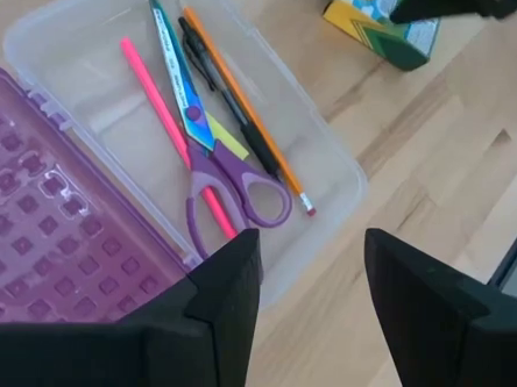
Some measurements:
1. Which way, up or down in the image, would the purple-blue scissors located at (210, 153) have to slide to end up at the case located at (79, 38)?
up
2. Toward the orange pencil located at (254, 120): must the pink pencil located at (162, 106) shift left or right in the frame?
right
3. If the gripper were moved 30 cm forward, would its fingertips pass beyond the case located at (79, 38)?
yes
4. Retreating from the pink pencil located at (162, 106): gripper down or up in the image?
down
5. quick check: the case located at (79, 38) to the left of gripper?
yes
